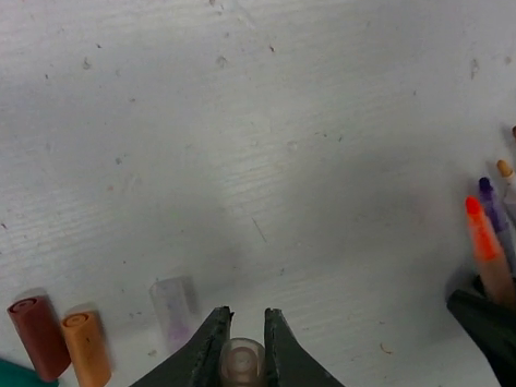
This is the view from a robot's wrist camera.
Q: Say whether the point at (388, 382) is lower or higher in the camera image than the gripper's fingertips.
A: lower
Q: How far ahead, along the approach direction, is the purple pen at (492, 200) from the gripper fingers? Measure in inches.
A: 2 in
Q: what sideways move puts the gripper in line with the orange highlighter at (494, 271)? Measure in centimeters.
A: right by 10 cm
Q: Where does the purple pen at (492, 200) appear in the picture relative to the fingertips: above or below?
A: above
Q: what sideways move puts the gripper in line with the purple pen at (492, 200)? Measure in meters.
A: right by 0.10 m
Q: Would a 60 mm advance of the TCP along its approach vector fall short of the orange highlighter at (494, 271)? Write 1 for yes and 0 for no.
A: 0
